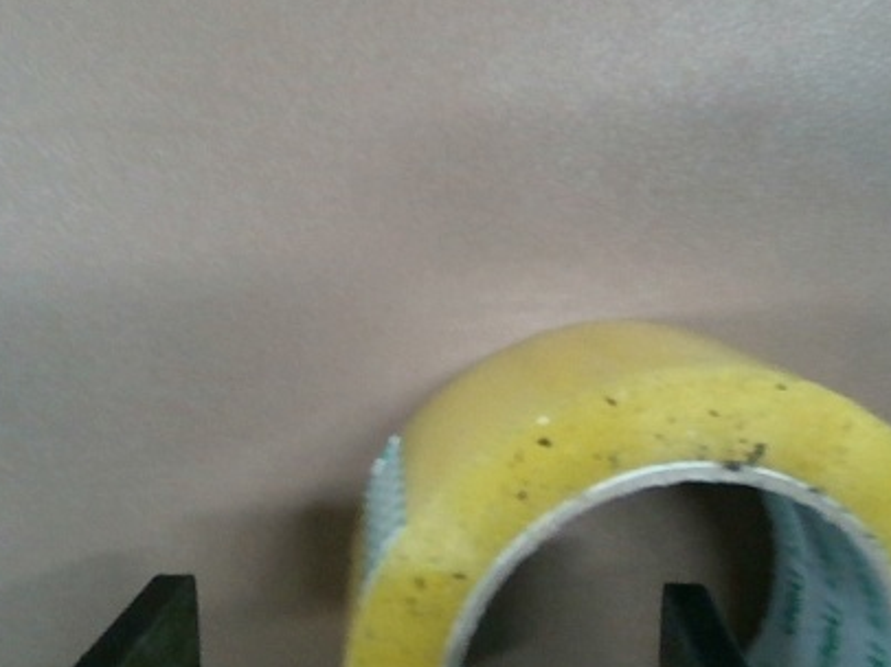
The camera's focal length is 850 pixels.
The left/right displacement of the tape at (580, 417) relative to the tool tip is 24 mm right.
